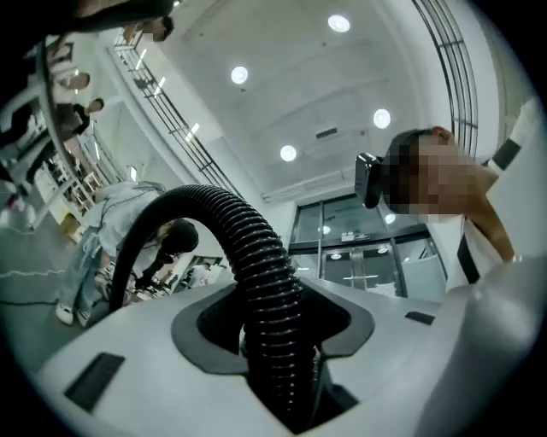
- What's the depth of the spot at <355, 243> in this frame, in metres? Number only.
= 2.83
- Going by depth from the camera, is the spot at <391, 239> the nearer one relative to the spot at <230, 120>?
= yes
- between the spot at <360, 262> and the spot at <285, 96> which is further from camera
= spot at <285, 96>
- depth from camera for the spot at <339, 271>
(in metres) Number only.
= 2.61
- How far do you reckon the spot at <285, 96> is from the spot at <391, 239>, in metres? Number only.
= 5.34
- What's the distance between the spot at <230, 120> and the spot at <360, 262>, in metres? Number only.
= 6.15
- I'd like the distance from the camera to the spot at <373, 240>. (in metres) Number only.
= 2.62
